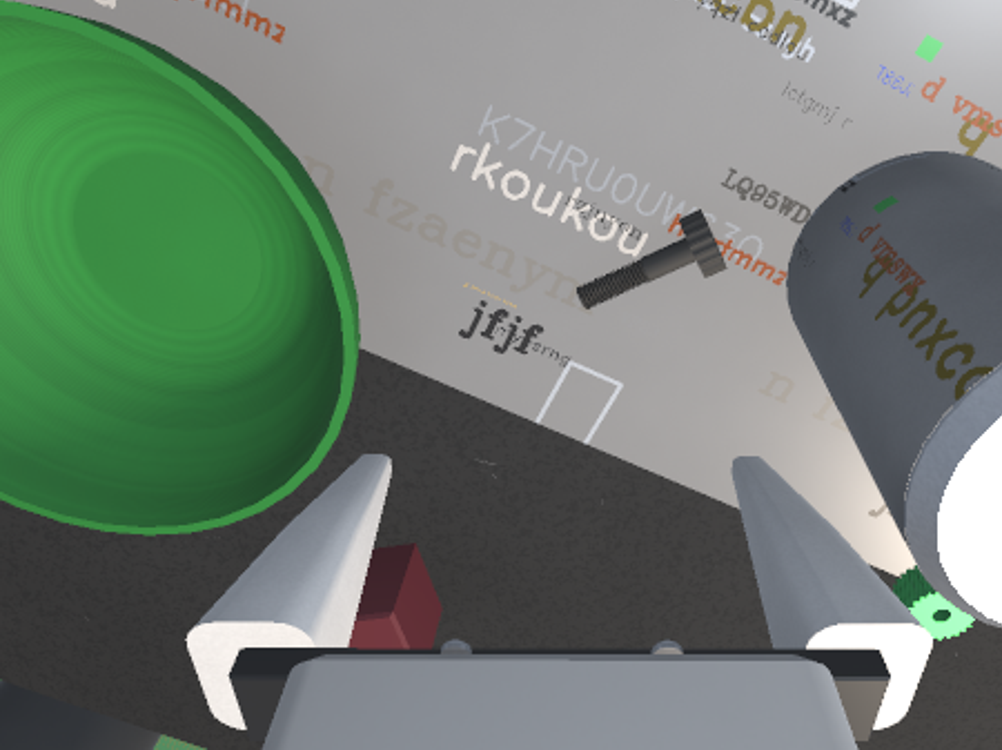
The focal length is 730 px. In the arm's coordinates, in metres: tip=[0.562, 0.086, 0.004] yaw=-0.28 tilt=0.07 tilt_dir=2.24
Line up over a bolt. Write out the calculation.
Bolt: at (660, 263)
Going straight down, the gripper lands at: (574, 334)
Offset right in the picture ≈ 0.025 m
Offset up in the picture ≈ 0.031 m
Picture right, in the arm's axes = (cos(yaw), sin(yaw)) = (cos(-0.28), sin(-0.28)) = (0.961, -0.276)
Picture up, in the arm's axes = (-sin(yaw), cos(yaw)) = (0.276, 0.961)
Move = offset right * picture right + offset up * picture up = 0.025 * (0.961, -0.276) + 0.031 * (0.276, 0.961) = (0.033, 0.023) m
Goal = tip + move = (0.562, 0.086) + (0.033, 0.023) = (0.595, 0.109) m
Length of the move = sqrt(0.033^2 + 0.023^2) = 0.040 m
Lined up already (within 0.02 m)? 0.040 >= 0.02, so no
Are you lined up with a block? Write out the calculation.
Block: at (397, 602)
Going straight down, the gripper lands at: (574, 334)
Offset right in the picture ≈ -0.061 m
Offset up in the picture ≈ -0.095 m
Picture right, in the arm's axes = (cos(yaw), sin(yaw)) = (cos(-0.28), sin(-0.28)) = (0.961, -0.276)
Picture up, in the arm's axes = (-sin(yaw), cos(yaw)) = (0.276, 0.961)
Move = offset right * picture right + offset up * picture up = -0.061 * (0.961, -0.276) + (-0.095) * (0.276, 0.961) = (-0.085, -0.074) m
Goal = tip + move = (0.562, 0.086) + (-0.085, -0.074) = (0.477, 0.012) m
Length of the move = sqrt((-0.085)^2 + (-0.074)^2) = 0.113 m
Lined up (within 0.02 m)? 0.113 >= 0.02, so no
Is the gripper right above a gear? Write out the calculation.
Gear: at (929, 606)
Going straight down, the gripper lands at: (574, 334)
Offset right in the picture ≈ 0.133 m
Offset up in the picture ≈ -0.101 m
Picture right, in the arm's axes = (cos(yaw), sin(yaw)) = (cos(-0.28), sin(-0.28)) = (0.961, -0.276)
Picture up, in the arm's axes = (-sin(yaw), cos(yaw)) = (0.276, 0.961)
Move = offset right * picture right + offset up * picture up = 0.133 * (0.961, -0.276) + (-0.101) * (0.276, 0.961) = (0.100, -0.134) m
Goal = tip + move = (0.562, 0.086) + (0.100, -0.134) = (0.662, -0.048) m
Length of the move = sqrt(0.100^2 + (-0.134)^2) = 0.167 m
Lined up (within 0.02 m)? 0.167 >= 0.02, so no
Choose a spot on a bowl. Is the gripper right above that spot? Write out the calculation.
Bowl: at (156, 290)
Going straight down, the gripper lands at: (574, 334)
Offset right in the picture ≈ -0.136 m
Offset up in the picture ≈ 0.014 m
Picture right, in the arm's axes = (cos(yaw), sin(yaw)) = (cos(-0.28), sin(-0.28)) = (0.961, -0.276)
Picture up, in the arm's axes = (-sin(yaw), cos(yaw)) = (0.276, 0.961)
Move = offset right * picture right + offset up * picture up = -0.136 * (0.961, -0.276) + 0.014 * (0.276, 0.961) = (-0.127, 0.051) m
Goal = tip + move = (0.562, 0.086) + (-0.127, 0.051) = (0.435, 0.137) m
Length of the move = sqrt((-0.127)^2 + 0.051^2) = 0.137 m
Lined up (within 0.02 m)? 0.137 >= 0.02, so no
